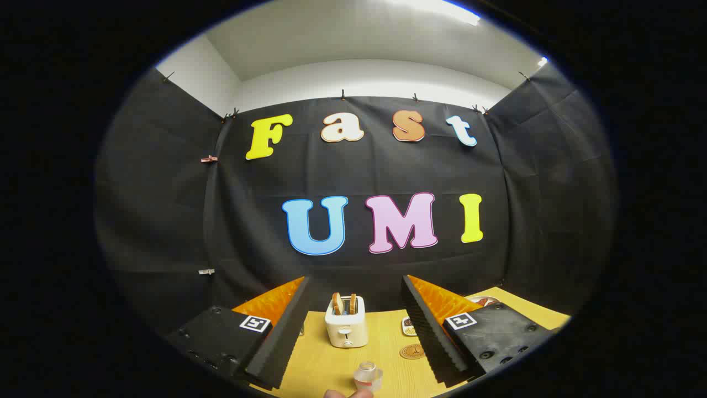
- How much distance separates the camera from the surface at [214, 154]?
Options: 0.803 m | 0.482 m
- 0.803 m
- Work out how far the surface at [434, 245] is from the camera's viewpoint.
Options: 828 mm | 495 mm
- 828 mm
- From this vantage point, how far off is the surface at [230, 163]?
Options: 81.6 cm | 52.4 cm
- 81.6 cm
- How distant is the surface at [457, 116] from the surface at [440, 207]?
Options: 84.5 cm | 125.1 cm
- 84.5 cm
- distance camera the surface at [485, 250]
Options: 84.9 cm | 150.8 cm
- 84.9 cm
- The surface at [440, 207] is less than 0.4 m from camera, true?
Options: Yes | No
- No
